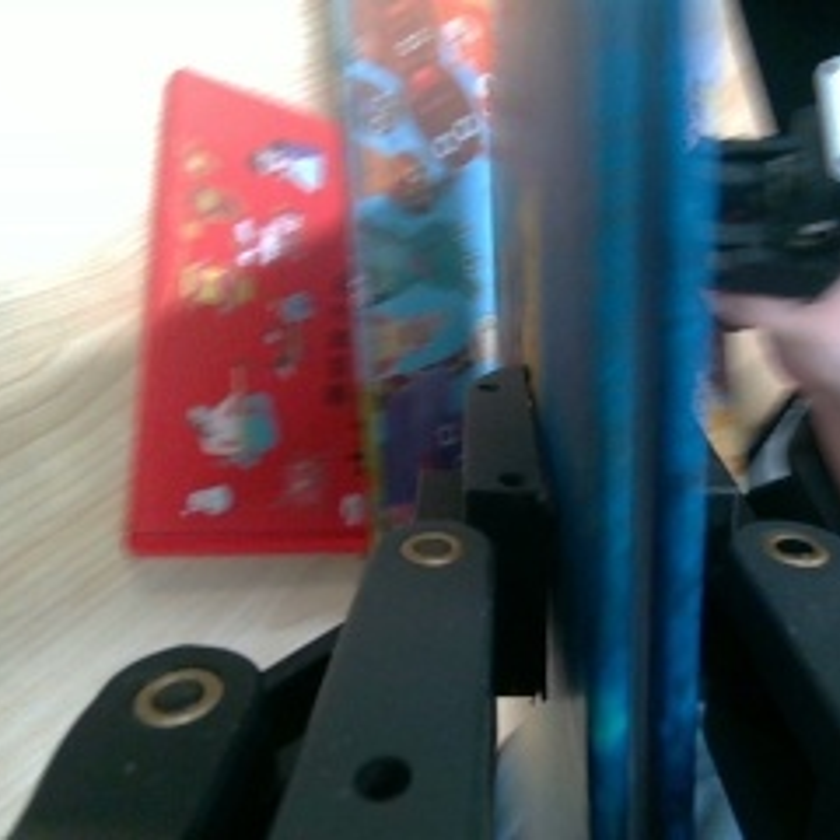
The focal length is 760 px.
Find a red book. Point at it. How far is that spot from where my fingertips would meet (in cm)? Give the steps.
Where the fingertips would meet: at (557, 433), depth: about 11.2 cm
Red book: at (250, 470), depth: about 28.6 cm
Forward = object depth - fingertip depth = 28.6 - 11.2 = 17.4 cm
Right of the fingertips: about -10.0 cm
Down from the fingertips: about 1.7 cm
Straight-line distance = sqrt(forward^2 + right^2 + down^2) = sqrt(17.4^2 + (-10.0)^2 + 1.7^2) = 20.1 cm
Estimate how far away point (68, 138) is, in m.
0.258
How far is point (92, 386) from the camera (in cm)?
26.2
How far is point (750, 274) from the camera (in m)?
0.333
